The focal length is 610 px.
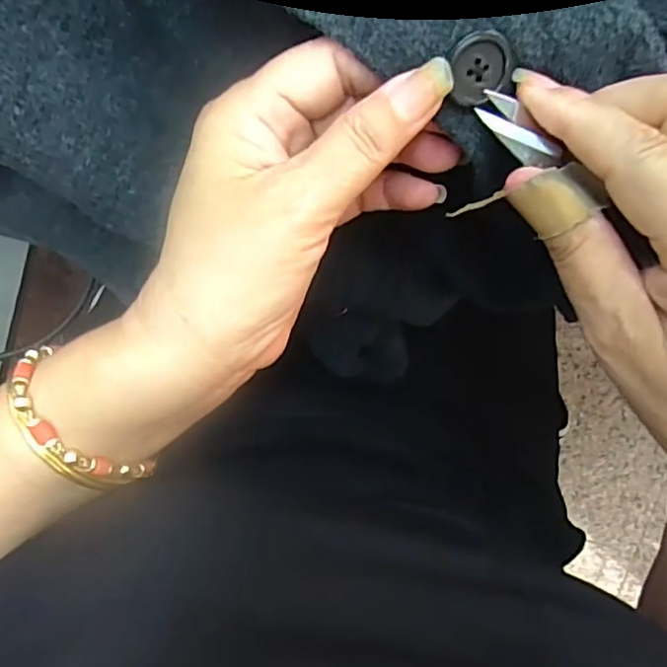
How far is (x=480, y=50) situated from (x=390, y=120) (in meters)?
0.034

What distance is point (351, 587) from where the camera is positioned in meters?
0.205

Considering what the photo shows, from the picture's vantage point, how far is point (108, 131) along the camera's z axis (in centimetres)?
23.9

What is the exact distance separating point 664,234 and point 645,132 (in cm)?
3.0

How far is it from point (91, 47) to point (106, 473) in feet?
0.544

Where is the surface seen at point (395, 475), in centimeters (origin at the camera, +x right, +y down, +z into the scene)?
(3.0, 6.8, 29.3)

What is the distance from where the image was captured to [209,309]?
18.6 centimetres

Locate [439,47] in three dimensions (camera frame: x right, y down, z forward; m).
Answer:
(0.032, -0.087, 0.187)

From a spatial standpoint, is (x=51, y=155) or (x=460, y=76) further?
(x=51, y=155)

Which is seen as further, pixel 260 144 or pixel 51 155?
pixel 51 155

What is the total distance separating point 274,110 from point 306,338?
165mm

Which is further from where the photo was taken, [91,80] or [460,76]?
[91,80]

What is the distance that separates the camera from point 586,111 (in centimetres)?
18.0

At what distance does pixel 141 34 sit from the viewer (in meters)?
0.249

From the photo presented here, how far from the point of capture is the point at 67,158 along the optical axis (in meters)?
0.230

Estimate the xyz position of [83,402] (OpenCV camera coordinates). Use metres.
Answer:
(-0.082, 0.022, 0.201)

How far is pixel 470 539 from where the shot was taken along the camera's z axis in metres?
0.247

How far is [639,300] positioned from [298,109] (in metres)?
0.121

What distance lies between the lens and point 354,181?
0.604 ft

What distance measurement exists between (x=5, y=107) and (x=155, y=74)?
6.7cm

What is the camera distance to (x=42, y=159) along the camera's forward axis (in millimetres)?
226
